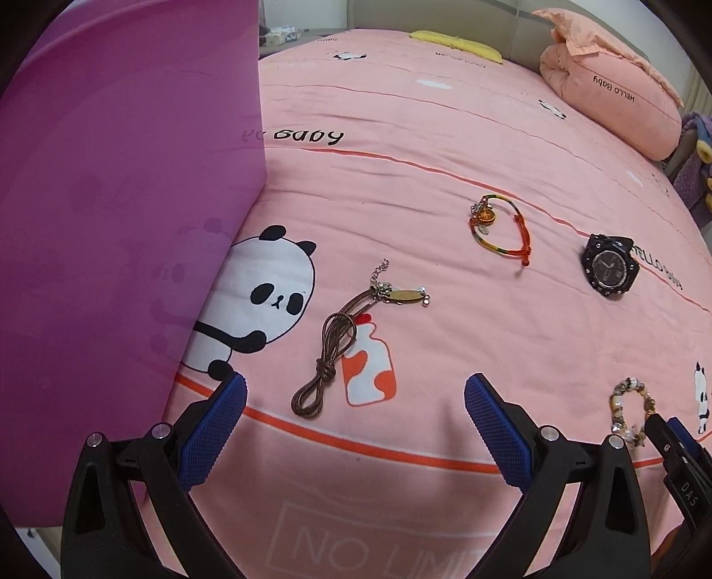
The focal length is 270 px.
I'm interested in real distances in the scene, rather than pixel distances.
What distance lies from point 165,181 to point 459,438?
196 mm

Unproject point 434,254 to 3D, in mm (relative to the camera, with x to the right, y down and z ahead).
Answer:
(55, -31, 187)

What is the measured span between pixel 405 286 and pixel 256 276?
9.9 cm

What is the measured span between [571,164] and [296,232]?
44.5 cm

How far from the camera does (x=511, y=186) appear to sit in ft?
0.79

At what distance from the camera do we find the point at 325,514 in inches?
4.15

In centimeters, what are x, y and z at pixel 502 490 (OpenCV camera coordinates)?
(8.2, 10.8, 10.9)

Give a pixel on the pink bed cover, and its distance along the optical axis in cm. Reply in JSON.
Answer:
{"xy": [445, 147], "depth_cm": 26.8}

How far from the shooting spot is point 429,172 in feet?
0.78

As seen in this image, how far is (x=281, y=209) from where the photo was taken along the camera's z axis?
0.676 ft

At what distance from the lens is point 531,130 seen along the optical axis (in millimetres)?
347

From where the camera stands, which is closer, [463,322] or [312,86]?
[463,322]

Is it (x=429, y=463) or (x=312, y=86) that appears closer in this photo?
(x=429, y=463)

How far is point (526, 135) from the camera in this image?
33.0 cm

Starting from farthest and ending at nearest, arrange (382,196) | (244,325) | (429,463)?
(382,196) → (244,325) → (429,463)

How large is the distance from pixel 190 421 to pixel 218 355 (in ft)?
0.27

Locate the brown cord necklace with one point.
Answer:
[329, 352]

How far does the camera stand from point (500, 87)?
49.4 cm

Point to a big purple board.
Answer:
[111,223]

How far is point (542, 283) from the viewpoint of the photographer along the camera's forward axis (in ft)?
0.59
